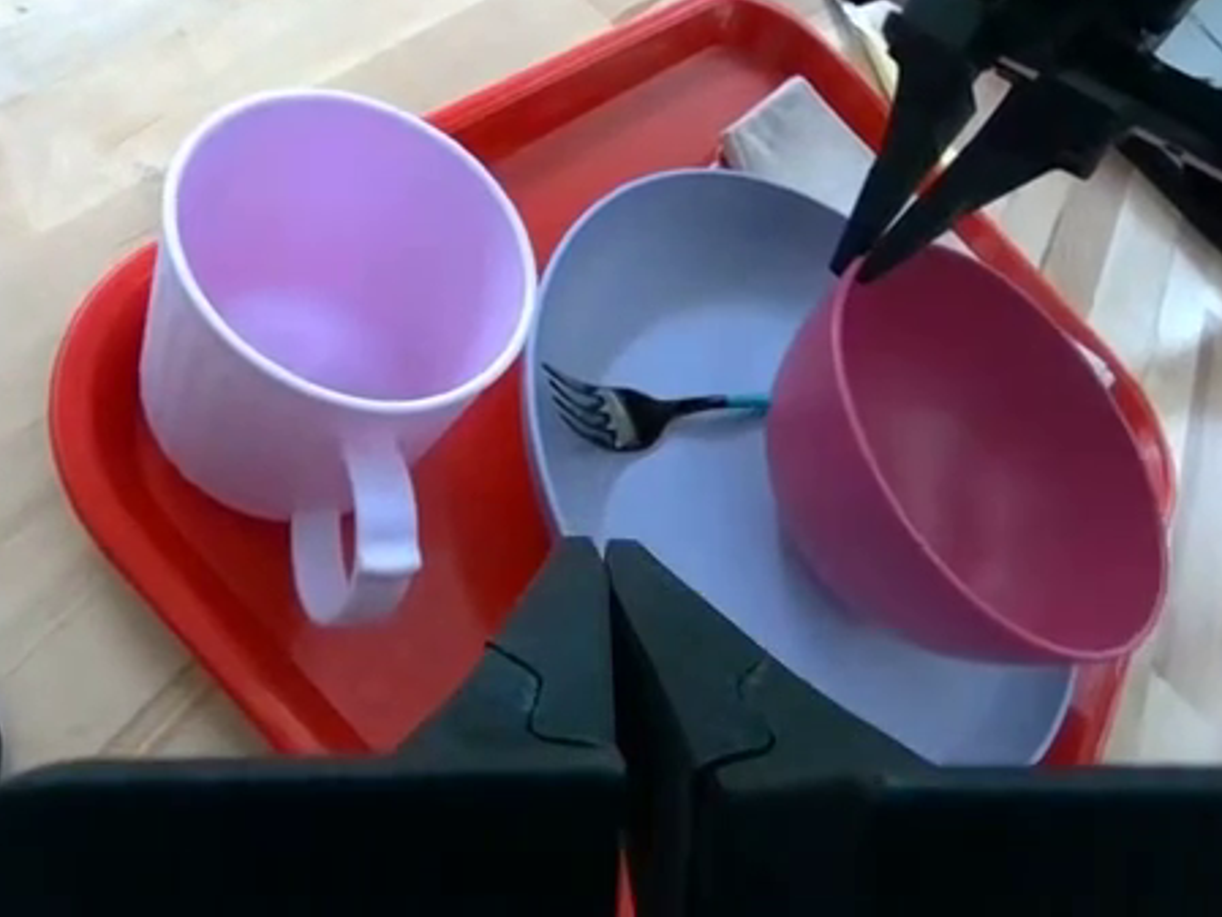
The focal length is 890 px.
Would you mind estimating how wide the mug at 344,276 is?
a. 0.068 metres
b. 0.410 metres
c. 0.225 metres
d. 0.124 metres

a

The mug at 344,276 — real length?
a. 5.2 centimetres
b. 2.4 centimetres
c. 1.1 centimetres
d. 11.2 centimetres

d

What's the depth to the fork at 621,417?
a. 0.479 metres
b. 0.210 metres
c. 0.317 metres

c

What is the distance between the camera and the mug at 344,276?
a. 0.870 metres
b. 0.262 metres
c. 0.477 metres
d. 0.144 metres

b

